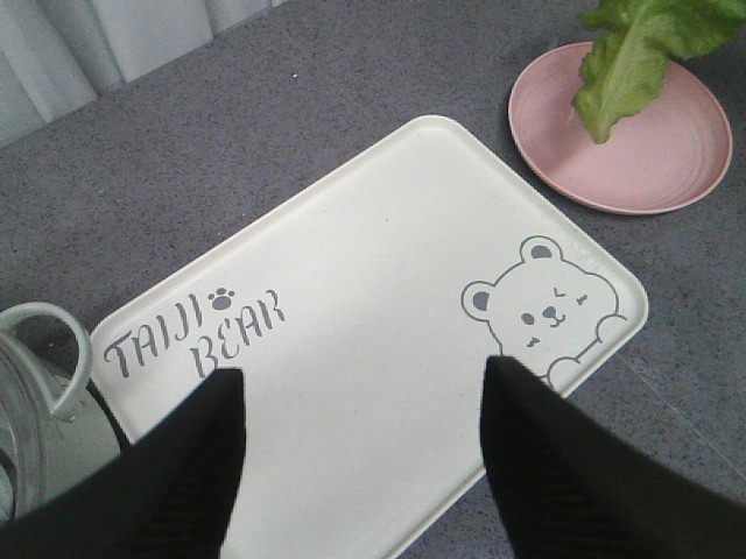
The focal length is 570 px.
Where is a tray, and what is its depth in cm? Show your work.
Position in the image: (364, 302)
Endpoints: (268, 214), (477, 478)
Size in pixels = √((477 − 268)² + (478 − 214)²) = 337 px
Actual size ≈ 26.6 cm
Distance from the camera = focal length × actual size / size in pixels = 570 × 26.6 / 337 = 45.0 cm
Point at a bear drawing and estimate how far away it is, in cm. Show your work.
Position in the image: (548, 309)
Endpoints: (503, 272), (590, 349)
Size in pixels = √((590 − 503)² + (349 − 272)²) = 116 px
Actual size ≈ 8.9 cm
Distance from the camera = focal length × actual size / size in pixels = 570 × 8.9 / 116 = 43.7 cm
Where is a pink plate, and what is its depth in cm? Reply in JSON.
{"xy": [664, 157], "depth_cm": 53.1}
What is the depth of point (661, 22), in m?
0.423
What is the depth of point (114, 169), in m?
0.534
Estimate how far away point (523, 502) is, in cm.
9.6
